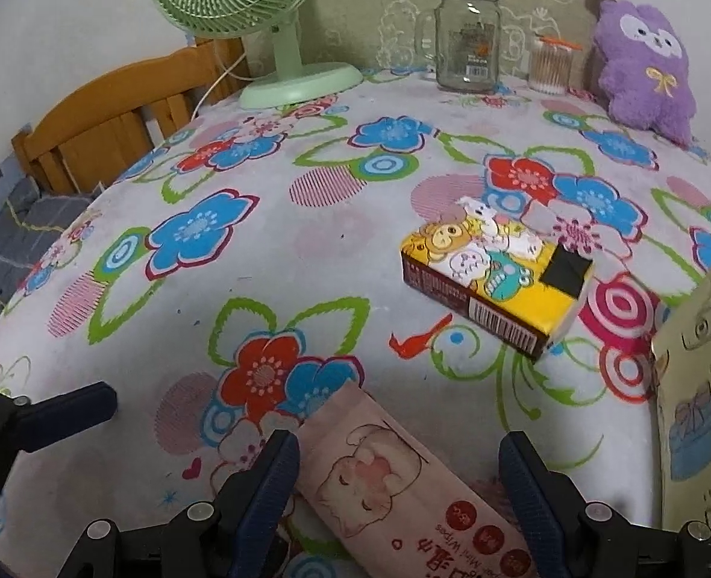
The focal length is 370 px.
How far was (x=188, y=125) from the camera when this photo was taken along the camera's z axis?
0.45 meters

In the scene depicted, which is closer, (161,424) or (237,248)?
(161,424)

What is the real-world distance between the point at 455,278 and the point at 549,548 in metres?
0.10

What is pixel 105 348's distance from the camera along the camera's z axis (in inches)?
6.90

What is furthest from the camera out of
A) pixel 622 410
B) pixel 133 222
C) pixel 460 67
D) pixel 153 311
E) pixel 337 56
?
pixel 337 56

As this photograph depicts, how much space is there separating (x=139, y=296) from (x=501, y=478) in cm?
21.2

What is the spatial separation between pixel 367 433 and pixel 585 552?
0.255 feet

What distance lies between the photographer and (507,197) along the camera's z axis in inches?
8.40

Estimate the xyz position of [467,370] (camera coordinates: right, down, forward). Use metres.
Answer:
(0.043, 0.031, 0.135)

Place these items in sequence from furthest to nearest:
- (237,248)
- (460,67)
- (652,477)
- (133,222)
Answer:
(460,67)
(133,222)
(237,248)
(652,477)

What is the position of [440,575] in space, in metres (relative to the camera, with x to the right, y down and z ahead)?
(0.022, 0.080, 0.080)

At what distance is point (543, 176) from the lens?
9.12 inches

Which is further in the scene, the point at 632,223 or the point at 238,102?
the point at 238,102

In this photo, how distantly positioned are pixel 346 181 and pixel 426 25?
39.7 centimetres

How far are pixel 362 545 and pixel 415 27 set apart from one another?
1.977 ft

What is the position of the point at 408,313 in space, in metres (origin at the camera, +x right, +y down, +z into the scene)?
(0.023, 0.011, 0.159)

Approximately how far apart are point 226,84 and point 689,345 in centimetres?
69.1

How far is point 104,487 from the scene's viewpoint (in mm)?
118

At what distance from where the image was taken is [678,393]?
87 millimetres

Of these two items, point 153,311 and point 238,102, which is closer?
point 153,311

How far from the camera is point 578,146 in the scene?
0.27m

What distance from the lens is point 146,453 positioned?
0.13 metres

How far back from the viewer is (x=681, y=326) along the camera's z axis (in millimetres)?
93
